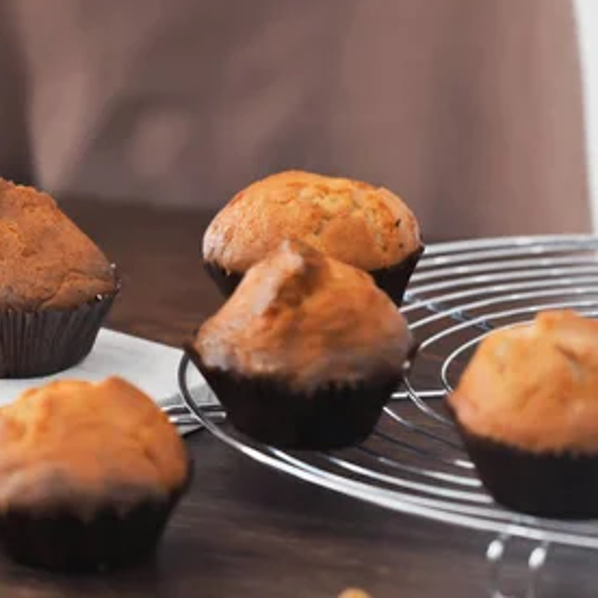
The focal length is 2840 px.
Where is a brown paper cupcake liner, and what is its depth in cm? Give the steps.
Pixel: (300, 408)
Edge pixels: (215, 395), (380, 419)
Apparent size = sqrt((380 - 215)^2 + (419 - 395)^2) = 167 px
Actual size: about 5.3 cm
Distance = focal length * actual size / apparent size = 2840 * 5.3 / 167 = 90.1 cm
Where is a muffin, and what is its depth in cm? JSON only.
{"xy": [76, 475], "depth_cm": 83.5}
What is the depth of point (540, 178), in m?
1.336
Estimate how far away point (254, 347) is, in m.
0.899
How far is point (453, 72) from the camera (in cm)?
130.5
